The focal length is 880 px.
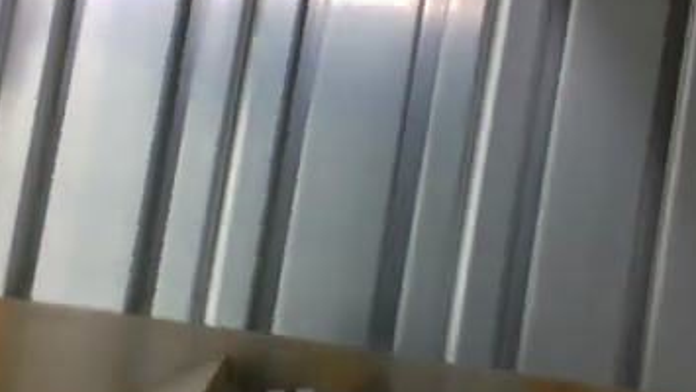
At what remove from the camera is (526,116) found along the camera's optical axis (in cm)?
29.0

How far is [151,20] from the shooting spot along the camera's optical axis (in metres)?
0.286

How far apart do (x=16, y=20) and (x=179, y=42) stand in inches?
2.12

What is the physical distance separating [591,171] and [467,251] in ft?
0.156

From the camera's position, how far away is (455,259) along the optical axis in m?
0.288

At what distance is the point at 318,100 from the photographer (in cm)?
28.8

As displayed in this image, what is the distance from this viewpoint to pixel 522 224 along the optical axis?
289mm

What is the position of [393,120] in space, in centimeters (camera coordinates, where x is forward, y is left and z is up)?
(28.8, -1.5, 2.5)

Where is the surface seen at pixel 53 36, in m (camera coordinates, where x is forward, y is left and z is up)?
(0.285, 0.096, 0.052)

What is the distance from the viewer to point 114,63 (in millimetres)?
285

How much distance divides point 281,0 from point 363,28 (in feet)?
0.094

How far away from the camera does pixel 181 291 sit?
0.285 m

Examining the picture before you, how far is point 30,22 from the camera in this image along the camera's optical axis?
285mm

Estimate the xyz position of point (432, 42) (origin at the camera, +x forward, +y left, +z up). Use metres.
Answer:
(0.289, -0.028, 0.050)

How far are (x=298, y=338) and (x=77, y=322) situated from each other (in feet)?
0.235

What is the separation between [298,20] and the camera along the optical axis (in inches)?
11.34

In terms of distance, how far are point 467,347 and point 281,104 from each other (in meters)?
0.099
